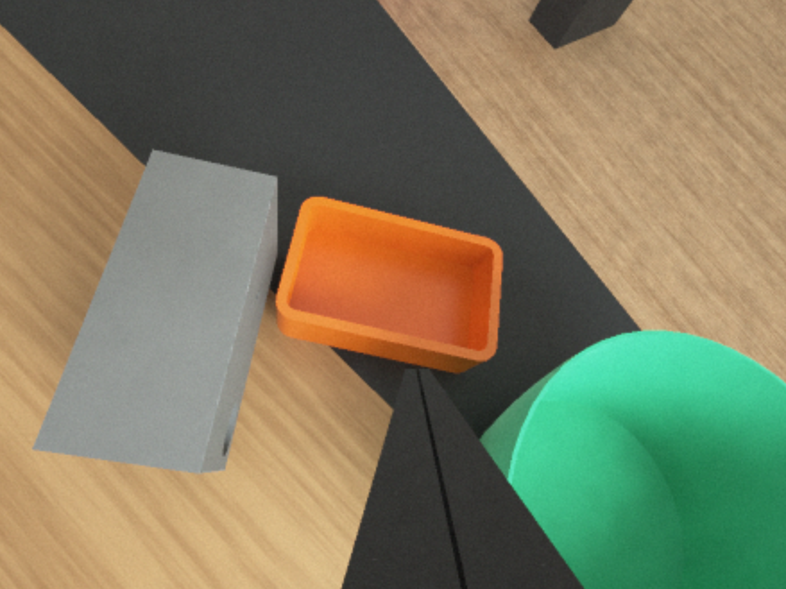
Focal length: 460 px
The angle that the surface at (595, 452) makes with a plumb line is 90°.
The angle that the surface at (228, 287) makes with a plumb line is 90°.
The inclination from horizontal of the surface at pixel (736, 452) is 79°.
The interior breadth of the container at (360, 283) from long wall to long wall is 2.6 inches.
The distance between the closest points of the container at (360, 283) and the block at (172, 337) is 0.3 inches.
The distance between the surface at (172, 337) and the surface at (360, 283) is 5.2 inches.
